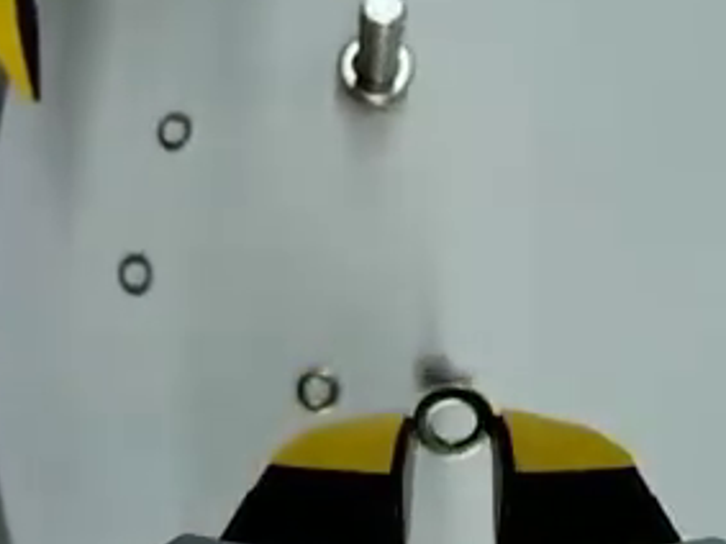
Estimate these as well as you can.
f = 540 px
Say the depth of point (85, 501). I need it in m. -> 0.233 m
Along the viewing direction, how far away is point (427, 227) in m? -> 0.252 m
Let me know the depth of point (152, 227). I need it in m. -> 0.249 m
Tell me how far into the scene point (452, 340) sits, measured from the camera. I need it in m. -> 0.246 m
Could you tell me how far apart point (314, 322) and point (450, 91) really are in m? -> 0.131 m
